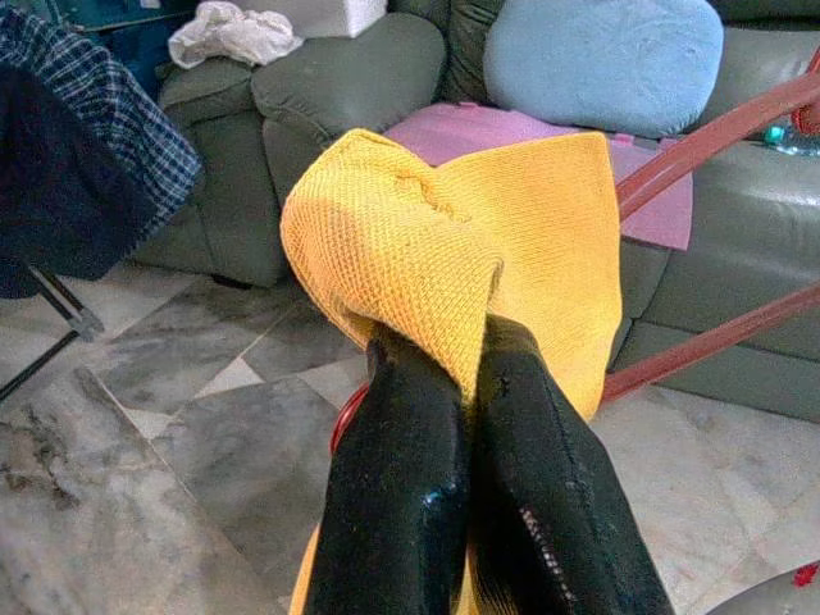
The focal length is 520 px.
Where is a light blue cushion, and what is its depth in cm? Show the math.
Location: (602, 57)
Edges: (483, 69), (719, 69)
Span in the image = 719 - 483 = 236 px
Physical span ≈ 46.5 cm
Distance from the camera = focal length * physical span / span in the image = 520 * 46.5 / 236 = 102.5 cm
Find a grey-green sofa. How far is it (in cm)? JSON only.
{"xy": [319, 117], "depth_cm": 91.1}
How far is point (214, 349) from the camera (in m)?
1.170
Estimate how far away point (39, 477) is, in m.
0.929
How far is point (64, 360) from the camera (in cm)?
113.8
